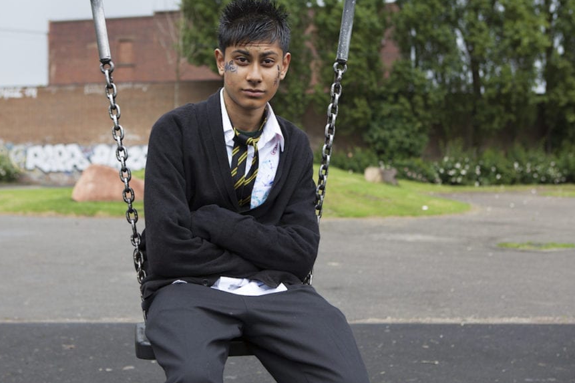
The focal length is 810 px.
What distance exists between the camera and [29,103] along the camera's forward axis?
120ft

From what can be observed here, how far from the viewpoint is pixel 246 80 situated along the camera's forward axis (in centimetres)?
281

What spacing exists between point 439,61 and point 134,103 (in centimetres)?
1337

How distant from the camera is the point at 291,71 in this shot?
3336 centimetres

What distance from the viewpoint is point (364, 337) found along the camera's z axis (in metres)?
5.34

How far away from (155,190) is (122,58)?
145ft

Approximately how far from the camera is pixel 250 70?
282cm

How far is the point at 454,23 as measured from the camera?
32531 mm

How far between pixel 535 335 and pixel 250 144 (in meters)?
3.36

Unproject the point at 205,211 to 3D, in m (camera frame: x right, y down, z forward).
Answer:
(-0.28, 0.07, 2.71)

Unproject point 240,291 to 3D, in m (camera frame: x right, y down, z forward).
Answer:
(-0.16, 0.33, 2.70)

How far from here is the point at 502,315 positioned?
619 cm

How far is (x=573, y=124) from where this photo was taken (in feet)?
109

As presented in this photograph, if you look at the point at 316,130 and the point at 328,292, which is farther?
the point at 316,130

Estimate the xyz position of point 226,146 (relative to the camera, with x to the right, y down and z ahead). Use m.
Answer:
(-0.21, -0.16, 2.83)

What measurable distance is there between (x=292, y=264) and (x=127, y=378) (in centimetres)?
199

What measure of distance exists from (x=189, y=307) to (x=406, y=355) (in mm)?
2625

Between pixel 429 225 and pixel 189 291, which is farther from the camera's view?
pixel 429 225

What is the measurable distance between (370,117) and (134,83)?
1067 cm

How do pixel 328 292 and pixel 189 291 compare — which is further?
pixel 328 292

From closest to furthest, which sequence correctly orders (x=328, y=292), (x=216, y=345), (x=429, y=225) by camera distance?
(x=216, y=345), (x=328, y=292), (x=429, y=225)

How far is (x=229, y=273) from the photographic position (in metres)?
2.71

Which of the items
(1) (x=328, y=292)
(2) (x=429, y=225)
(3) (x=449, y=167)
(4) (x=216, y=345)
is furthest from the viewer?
(3) (x=449, y=167)
